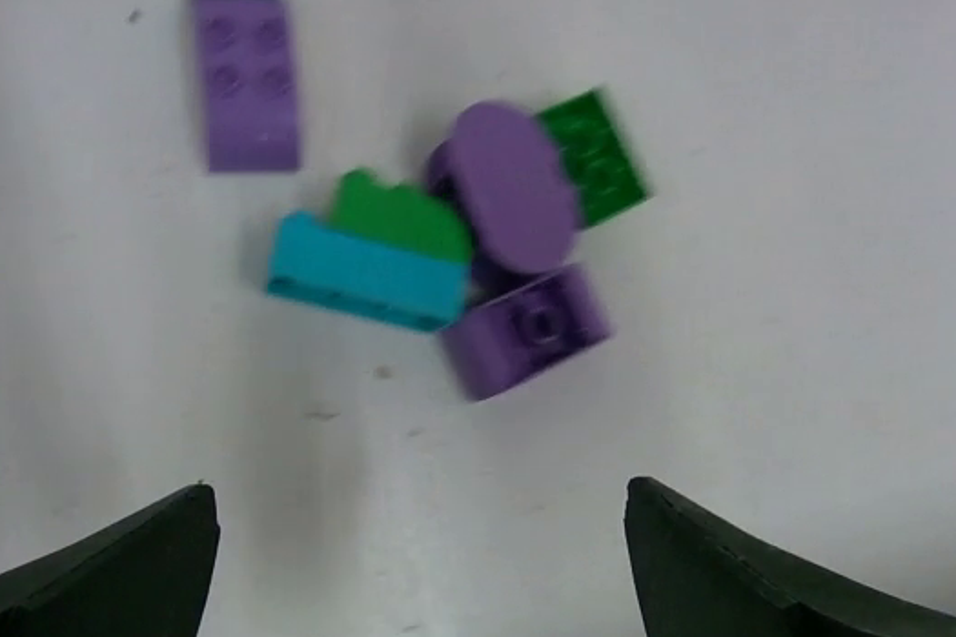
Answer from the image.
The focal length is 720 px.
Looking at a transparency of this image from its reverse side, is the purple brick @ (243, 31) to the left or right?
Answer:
Right.
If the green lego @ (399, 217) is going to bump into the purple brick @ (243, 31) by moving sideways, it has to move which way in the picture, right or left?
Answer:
Left.
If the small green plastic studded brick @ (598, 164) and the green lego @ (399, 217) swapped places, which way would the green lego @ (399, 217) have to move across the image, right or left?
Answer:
Right.
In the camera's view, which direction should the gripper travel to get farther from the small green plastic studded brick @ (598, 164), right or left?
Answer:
Left.
